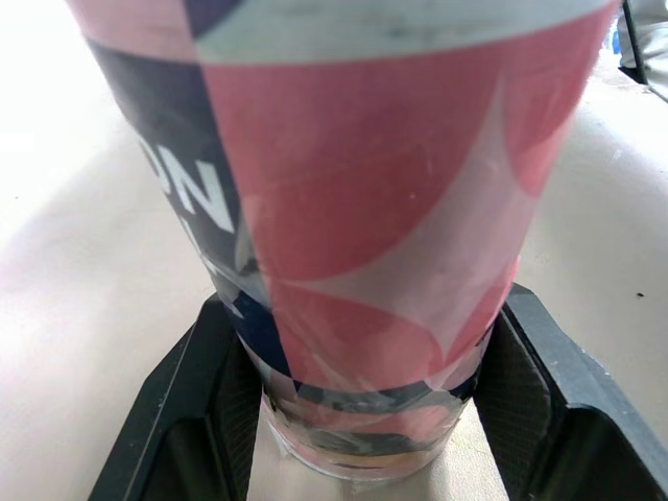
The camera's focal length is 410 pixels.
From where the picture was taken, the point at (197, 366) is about 0.063 metres away.
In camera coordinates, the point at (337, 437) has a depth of 0.070 metres.
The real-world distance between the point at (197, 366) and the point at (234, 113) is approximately 0.039 metres.
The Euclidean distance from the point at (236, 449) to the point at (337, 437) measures 0.017 metres.
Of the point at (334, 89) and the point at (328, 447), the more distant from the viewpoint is the point at (328, 447).
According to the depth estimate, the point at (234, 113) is 0.043 metres from the camera.
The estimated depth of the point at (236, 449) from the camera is 0.066 metres.
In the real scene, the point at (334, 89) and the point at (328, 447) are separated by 0.062 metres, point to point.
